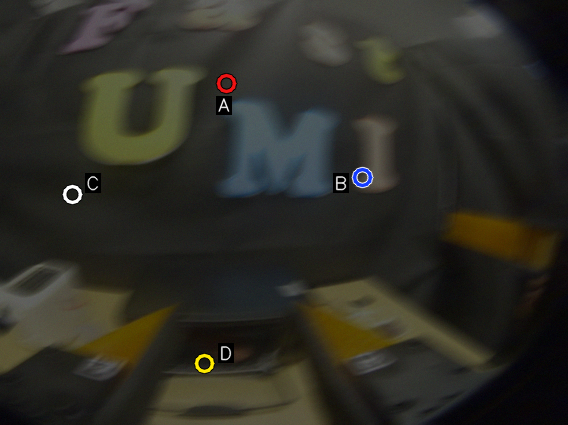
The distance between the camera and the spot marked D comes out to 361 mm.
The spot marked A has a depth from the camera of 579 mm.
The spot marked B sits 804 mm from the camera.
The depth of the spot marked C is 454 mm.
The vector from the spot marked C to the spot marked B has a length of 944 mm.
